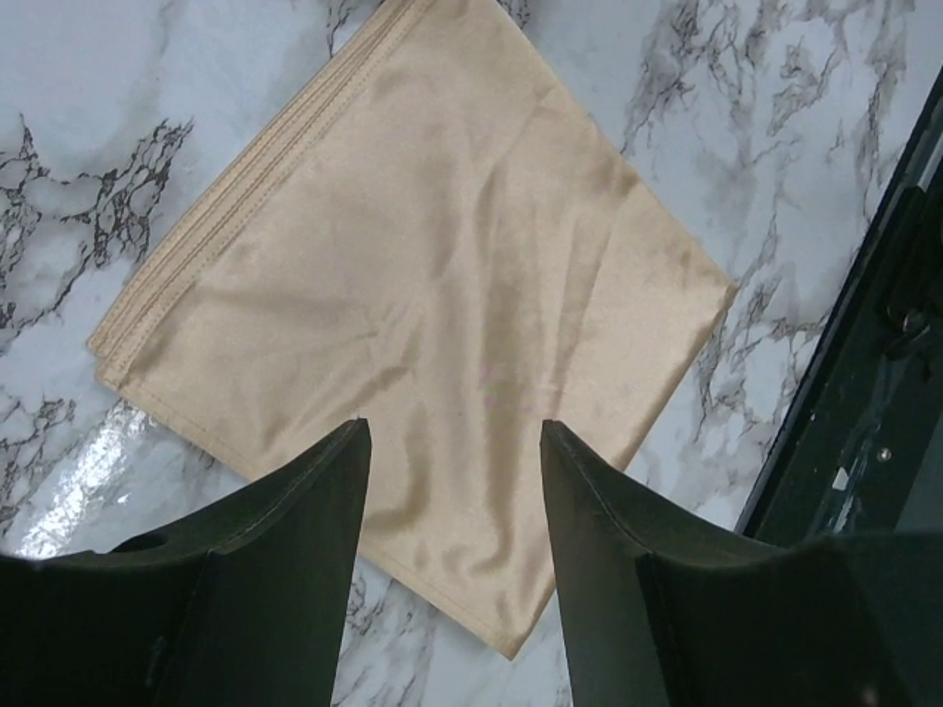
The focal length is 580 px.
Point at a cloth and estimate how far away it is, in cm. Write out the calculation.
Position in the image: (430, 257)
Endpoints: (243, 155), (647, 427)
Span in pixels = √((647 - 243)² + (427 - 155)²) = 487 px
True span ≈ 25.4 cm
Distance = focal length · true span / span in pixels = 580 · 25.4 / 487 = 30.3 cm
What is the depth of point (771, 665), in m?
0.040
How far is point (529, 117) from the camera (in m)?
0.302
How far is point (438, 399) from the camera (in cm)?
28.4
